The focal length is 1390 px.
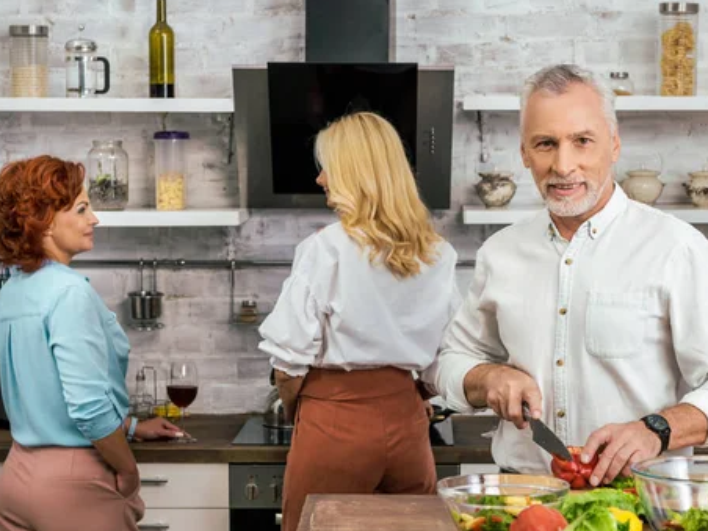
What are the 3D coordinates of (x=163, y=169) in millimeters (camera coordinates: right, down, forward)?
(-621, -312, 4563)

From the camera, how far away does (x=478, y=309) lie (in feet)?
9.27

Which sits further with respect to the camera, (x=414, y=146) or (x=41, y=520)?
(x=414, y=146)

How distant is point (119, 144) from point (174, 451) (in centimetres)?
107

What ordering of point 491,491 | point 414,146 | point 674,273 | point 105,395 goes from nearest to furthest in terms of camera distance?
1. point 491,491
2. point 674,273
3. point 105,395
4. point 414,146

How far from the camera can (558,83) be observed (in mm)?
2620

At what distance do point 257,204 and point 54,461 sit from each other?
1307 mm

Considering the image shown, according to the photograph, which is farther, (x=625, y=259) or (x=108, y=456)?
(x=108, y=456)

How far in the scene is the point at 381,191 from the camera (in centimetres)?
364

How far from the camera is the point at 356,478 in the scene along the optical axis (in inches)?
143

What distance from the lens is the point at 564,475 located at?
91.7 inches

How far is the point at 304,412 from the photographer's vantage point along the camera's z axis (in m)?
3.73

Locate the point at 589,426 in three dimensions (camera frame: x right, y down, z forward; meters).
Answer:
(0.45, 0.31, 2.62)

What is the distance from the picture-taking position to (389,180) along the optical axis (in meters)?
3.64

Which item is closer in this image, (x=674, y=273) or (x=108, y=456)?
(x=674, y=273)

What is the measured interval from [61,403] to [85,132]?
1.48 m

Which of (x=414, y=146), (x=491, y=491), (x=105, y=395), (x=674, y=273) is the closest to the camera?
(x=491, y=491)

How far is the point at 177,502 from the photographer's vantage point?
4.13 meters

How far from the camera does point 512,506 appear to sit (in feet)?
6.62

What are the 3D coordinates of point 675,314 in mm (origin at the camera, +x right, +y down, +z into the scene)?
(593, 89, 2543)

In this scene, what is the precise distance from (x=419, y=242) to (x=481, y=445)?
77 centimetres

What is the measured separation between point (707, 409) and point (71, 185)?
1.91 metres

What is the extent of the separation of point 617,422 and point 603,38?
233 cm
